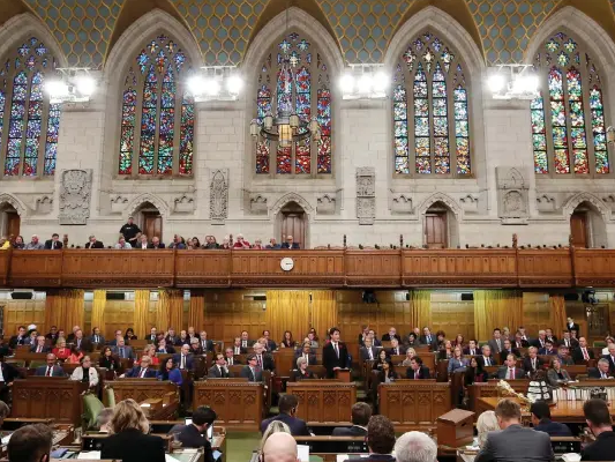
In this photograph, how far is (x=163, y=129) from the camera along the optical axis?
1668 cm

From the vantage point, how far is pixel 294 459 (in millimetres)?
2720

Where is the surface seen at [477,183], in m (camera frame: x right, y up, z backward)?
(4.86, 1.37, -15.94)

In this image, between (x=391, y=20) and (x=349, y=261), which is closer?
(x=349, y=261)

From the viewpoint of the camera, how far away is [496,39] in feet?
51.8

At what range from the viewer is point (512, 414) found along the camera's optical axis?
3724 millimetres

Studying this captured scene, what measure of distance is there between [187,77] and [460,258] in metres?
9.53

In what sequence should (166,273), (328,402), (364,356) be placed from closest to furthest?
(328,402), (364,356), (166,273)

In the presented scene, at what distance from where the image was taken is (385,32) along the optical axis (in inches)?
632

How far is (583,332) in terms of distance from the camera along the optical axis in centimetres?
1427

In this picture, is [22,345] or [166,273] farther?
[166,273]

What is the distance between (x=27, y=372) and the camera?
927 cm

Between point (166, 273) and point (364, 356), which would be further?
point (166, 273)

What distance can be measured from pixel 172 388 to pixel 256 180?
27.6 ft

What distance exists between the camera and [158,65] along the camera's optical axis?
16940 millimetres

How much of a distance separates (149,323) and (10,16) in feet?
33.7

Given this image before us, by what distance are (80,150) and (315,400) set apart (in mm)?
10766

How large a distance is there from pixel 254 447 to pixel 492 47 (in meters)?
13.1

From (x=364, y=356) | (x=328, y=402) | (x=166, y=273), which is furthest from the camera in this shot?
(x=166, y=273)

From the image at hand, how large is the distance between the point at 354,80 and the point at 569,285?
24.9 feet

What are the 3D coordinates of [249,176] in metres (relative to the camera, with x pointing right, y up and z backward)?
(-1.68, 1.59, -16.09)

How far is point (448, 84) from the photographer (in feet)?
54.8

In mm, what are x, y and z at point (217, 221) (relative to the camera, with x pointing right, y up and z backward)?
(-2495, 273, -15331)
